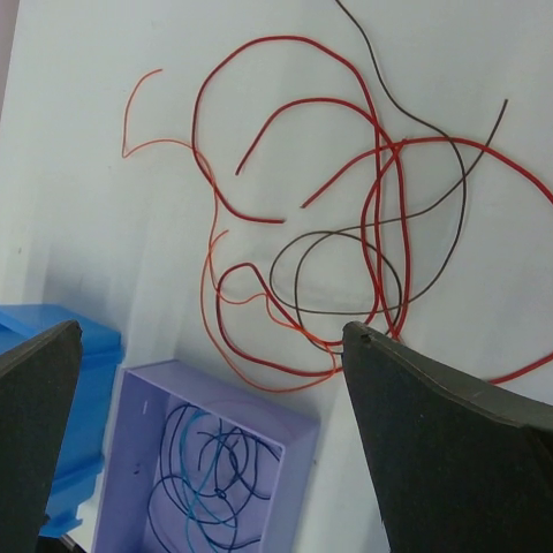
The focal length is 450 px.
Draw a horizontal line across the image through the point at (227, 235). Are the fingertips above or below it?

Below.

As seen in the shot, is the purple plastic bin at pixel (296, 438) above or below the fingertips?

Below.

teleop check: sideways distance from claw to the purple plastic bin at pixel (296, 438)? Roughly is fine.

6 cm to the right.

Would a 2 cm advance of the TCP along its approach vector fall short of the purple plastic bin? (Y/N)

Y.

